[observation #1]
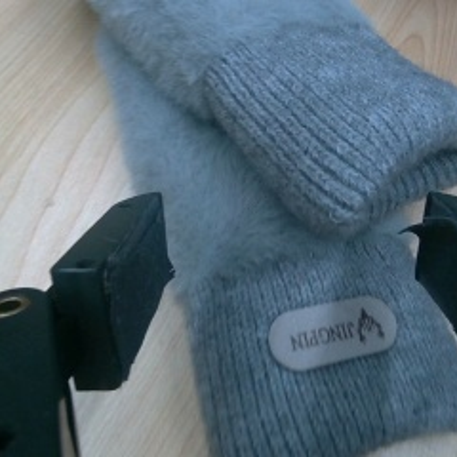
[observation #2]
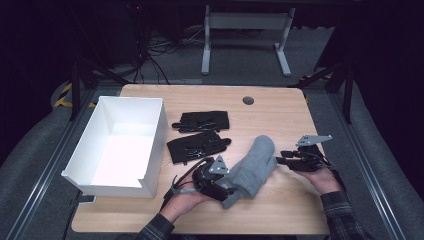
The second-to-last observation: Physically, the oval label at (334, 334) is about 4.3 cm in length.
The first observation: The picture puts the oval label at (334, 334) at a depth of 13.2 cm.
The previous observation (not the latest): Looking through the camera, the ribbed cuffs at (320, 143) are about 13.0 cm away.
